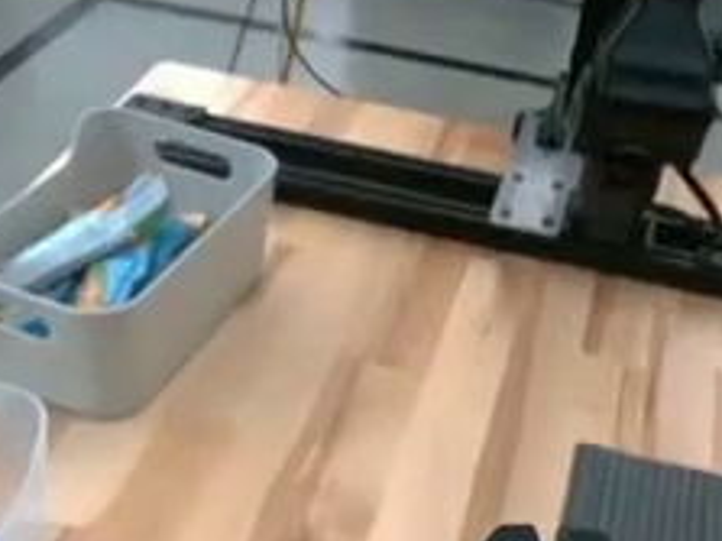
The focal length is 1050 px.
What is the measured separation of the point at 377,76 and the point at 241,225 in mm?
2378

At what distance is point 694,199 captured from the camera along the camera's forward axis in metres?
0.81

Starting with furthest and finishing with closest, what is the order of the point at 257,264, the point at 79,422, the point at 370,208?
the point at 370,208
the point at 257,264
the point at 79,422

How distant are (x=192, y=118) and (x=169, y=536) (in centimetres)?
41.7

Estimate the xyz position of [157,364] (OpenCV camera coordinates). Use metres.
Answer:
(-0.112, 0.054, 0.594)

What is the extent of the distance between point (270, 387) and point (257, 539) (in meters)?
0.12

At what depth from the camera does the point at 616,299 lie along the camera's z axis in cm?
71.1

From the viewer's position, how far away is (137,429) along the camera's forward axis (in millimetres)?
583

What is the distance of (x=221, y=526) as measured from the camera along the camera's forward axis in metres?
0.53

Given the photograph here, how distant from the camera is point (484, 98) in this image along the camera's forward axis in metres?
2.90

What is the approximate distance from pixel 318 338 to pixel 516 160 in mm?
240

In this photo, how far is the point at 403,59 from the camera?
304.9 cm

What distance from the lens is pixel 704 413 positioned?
0.62 meters

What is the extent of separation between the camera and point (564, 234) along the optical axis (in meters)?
0.74

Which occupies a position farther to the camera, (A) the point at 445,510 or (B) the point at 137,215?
(B) the point at 137,215

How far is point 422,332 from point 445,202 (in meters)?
0.14

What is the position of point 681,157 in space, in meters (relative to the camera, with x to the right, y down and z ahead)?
(0.210, -0.073, 0.682)

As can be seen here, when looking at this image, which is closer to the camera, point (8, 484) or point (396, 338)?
point (8, 484)

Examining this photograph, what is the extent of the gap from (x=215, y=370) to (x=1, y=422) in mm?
123

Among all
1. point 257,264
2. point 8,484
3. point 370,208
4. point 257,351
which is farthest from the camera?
point 370,208

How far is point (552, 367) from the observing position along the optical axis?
64.8 cm

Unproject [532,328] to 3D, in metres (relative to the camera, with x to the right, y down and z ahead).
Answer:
(0.113, 0.039, 0.678)

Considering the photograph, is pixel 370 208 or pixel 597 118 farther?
pixel 370 208
